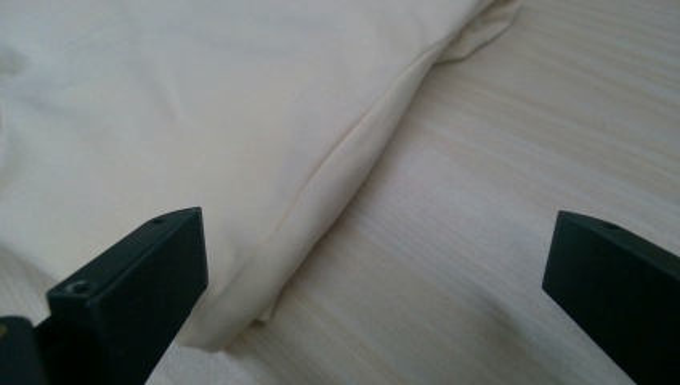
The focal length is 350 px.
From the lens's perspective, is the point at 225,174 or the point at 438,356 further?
the point at 225,174

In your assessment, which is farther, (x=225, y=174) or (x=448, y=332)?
(x=225, y=174)

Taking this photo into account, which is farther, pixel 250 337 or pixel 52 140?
pixel 52 140

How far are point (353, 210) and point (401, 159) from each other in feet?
0.095

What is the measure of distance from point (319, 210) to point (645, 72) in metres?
0.152

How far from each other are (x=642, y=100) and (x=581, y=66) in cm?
2.7

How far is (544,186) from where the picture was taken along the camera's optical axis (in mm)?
126

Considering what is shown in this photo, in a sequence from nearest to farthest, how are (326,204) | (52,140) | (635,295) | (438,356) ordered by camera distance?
(635,295) < (438,356) < (326,204) < (52,140)

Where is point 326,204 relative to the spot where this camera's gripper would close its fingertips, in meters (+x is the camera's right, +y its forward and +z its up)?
(-0.013, 0.010, 0.002)

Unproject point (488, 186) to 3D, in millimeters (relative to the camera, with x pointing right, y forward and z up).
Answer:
(54, 127, 2)

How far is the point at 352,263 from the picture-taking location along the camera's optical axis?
0.117 m

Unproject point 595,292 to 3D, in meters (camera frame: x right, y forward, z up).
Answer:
(0.054, 0.073, -0.021)

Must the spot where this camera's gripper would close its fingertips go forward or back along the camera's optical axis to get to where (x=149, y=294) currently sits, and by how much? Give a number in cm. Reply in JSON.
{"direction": "back", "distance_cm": 4.7}

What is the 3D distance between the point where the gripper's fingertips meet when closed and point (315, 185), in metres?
0.023

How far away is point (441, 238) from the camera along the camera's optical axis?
0.390ft

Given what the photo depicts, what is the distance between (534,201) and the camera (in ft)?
0.404

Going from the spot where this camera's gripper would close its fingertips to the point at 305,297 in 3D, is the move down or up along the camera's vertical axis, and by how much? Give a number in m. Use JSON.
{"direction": "down", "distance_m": 0.027}

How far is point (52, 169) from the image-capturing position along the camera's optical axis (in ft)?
0.461

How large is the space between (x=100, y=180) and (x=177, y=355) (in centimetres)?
7.8

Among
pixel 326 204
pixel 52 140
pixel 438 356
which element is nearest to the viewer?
pixel 438 356

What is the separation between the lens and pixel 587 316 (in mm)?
75

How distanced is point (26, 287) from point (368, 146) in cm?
12.9

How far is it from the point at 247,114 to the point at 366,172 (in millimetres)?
58

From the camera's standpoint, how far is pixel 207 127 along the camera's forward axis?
0.147 meters

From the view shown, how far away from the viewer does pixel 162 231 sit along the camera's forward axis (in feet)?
0.238

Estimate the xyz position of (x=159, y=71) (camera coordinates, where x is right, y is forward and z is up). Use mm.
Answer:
(-88, 169, 59)

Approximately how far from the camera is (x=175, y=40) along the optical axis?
7.08 inches
